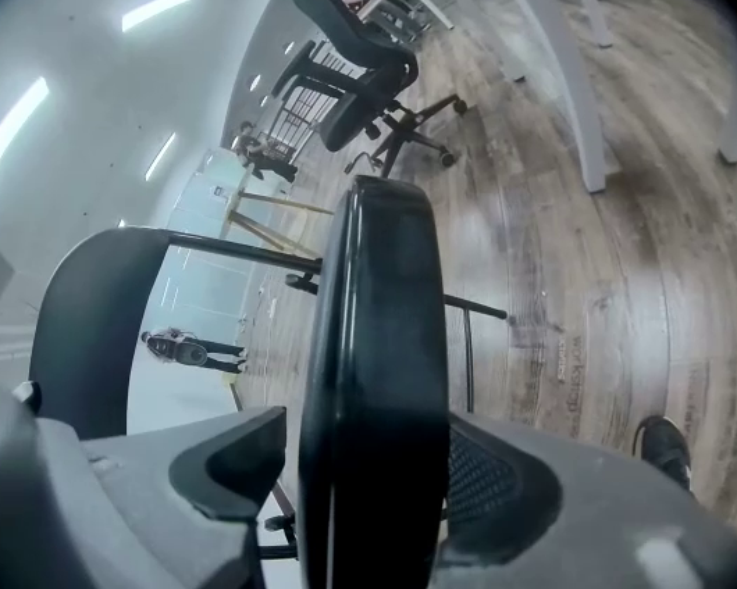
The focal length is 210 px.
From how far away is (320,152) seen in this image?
2986 millimetres

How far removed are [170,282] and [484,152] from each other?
5543 mm

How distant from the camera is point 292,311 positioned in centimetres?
174.7

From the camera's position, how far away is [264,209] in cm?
520.8

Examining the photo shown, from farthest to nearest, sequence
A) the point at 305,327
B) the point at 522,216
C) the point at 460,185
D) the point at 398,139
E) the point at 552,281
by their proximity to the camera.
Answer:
the point at 305,327 → the point at 398,139 → the point at 460,185 → the point at 522,216 → the point at 552,281

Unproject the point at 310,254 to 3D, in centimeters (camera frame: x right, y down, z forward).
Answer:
(-36.1, -25.2, 127.6)

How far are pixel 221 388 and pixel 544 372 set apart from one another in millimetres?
4102

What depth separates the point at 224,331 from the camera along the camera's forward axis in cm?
419.2

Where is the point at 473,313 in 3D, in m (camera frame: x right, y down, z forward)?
(0.325, 0.055, 0.608)

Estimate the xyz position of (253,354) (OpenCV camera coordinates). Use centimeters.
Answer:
(-157.5, 82.1, 256.8)

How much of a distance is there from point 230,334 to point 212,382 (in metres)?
1.531

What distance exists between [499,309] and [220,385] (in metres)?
4.176

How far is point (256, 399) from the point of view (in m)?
2.006

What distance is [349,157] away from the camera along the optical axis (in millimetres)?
1861

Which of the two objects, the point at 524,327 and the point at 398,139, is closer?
the point at 524,327

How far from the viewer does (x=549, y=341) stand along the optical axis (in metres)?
0.424

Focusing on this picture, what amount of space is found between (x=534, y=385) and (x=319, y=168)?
10.456 ft

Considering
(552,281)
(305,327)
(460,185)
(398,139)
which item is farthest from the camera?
(305,327)

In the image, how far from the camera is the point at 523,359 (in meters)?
0.462

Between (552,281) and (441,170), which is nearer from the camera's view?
(552,281)

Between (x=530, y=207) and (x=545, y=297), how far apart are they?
0.948ft

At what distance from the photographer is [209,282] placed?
13.378 feet

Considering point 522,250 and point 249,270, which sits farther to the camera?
point 249,270
